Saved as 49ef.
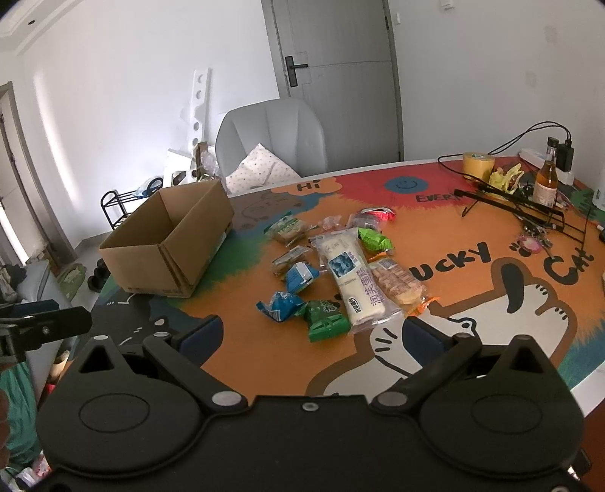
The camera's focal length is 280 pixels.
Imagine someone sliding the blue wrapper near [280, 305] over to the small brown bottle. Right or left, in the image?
Right.
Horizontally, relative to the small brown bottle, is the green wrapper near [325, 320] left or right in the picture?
Left.
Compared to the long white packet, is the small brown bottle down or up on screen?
Up.
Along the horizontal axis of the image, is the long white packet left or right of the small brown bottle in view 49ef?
Left.
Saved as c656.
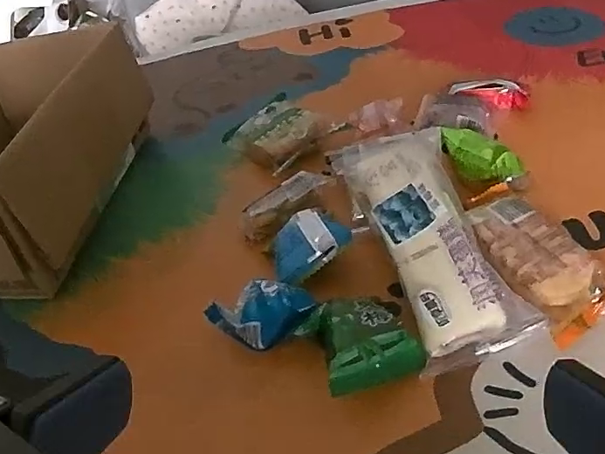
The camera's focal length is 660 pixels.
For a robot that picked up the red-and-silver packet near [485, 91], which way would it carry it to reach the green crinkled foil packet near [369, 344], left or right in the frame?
Left.
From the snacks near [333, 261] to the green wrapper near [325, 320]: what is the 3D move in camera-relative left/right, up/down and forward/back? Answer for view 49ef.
1.2cm left, 5.8cm down, 5.3cm back.
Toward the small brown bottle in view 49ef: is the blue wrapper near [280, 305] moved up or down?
Up.
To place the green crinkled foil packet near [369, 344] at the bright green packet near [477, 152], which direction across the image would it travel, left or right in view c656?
Right.
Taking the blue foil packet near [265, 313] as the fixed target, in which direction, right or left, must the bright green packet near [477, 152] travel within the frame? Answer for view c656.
Left.
